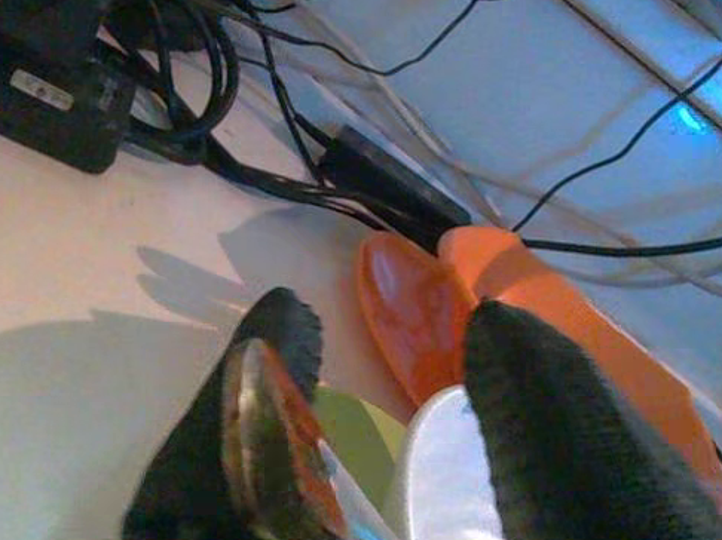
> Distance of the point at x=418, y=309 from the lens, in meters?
Looks like 0.326 m.
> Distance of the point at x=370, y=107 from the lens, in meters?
Looks like 0.493 m.
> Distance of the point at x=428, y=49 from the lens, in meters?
Looks like 0.471 m.
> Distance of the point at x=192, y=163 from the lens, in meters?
Looks like 0.338 m.
